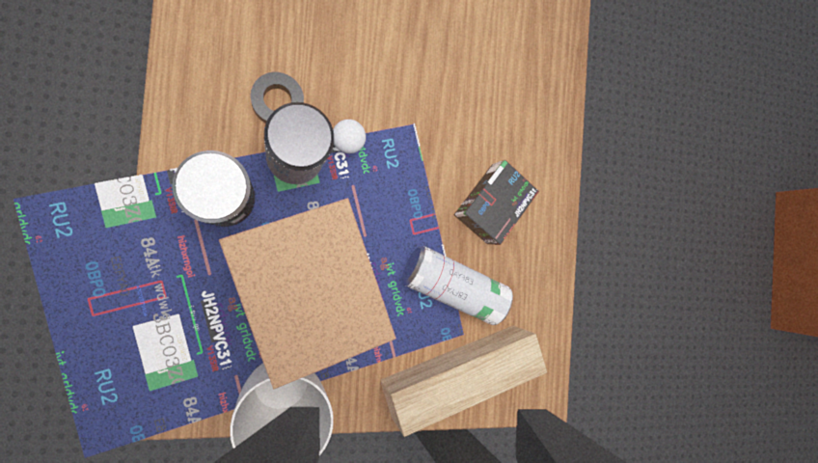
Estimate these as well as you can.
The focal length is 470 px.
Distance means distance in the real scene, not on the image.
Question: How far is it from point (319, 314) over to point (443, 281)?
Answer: 23.6cm

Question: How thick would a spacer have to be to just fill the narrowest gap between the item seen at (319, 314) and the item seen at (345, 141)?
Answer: 7.8cm

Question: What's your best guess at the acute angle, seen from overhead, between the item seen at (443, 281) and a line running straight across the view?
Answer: 25°

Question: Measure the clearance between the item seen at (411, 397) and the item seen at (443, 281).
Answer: 2.0cm

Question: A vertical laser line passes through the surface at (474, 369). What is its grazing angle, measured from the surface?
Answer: 90°

